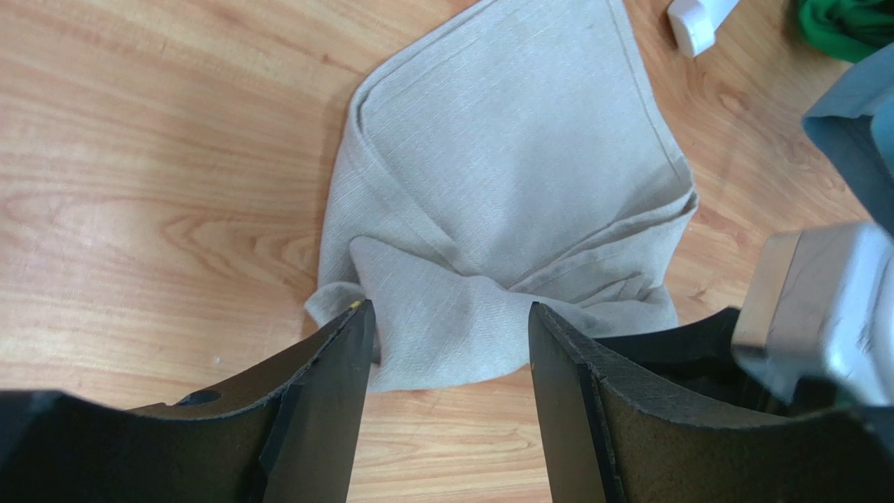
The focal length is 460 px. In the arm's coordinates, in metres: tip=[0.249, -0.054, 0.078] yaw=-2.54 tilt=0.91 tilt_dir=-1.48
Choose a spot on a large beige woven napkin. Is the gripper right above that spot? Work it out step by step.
Large beige woven napkin: pixel (513, 194)
Where the gripper would land: (393, 290)
Offset right in the picture: about 0.083 m
Offset up in the picture: about 0.041 m
Picture right, in the arm's axes = (cos(yaw), sin(yaw)) = (cos(-2.54), sin(-2.54)) = (-0.824, -0.566)
Picture up, in the arm's axes = (-sin(yaw), cos(yaw)) = (0.566, -0.824)
Move = offset right * picture right + offset up * picture up = 0.083 * (-0.824, -0.566) + 0.041 * (0.566, -0.824) = (-0.045, -0.081) m
Target = tip + move = (0.249, -0.054) + (-0.045, -0.081) = (0.204, -0.135) m
Distance to move = sqrt((-0.045)^2 + (-0.081)^2) = 0.093 m
Lined up (within 0.02 m)? 0.093 >= 0.02, so no
